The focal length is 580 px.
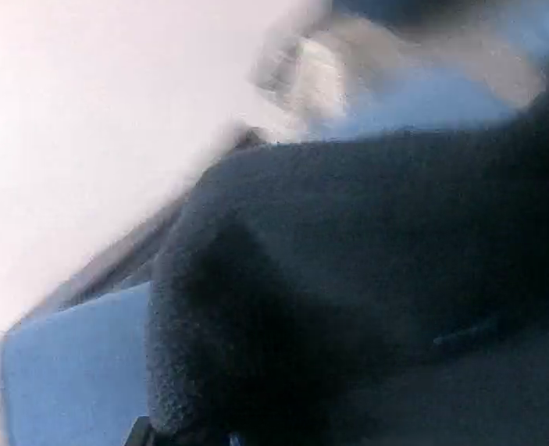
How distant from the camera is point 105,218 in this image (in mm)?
670

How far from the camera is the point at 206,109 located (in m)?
0.682

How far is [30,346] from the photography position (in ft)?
0.944

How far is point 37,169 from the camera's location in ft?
2.225

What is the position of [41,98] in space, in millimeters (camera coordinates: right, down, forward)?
(-290, -165, 686)

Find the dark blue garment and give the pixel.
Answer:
(430,248)

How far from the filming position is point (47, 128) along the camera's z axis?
2.241 feet

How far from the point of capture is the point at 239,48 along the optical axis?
2.257 ft

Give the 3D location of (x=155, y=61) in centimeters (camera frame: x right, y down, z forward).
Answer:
(-14.2, -20.3, 68.9)

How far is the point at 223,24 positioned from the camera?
691mm

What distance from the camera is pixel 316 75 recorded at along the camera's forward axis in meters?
0.477
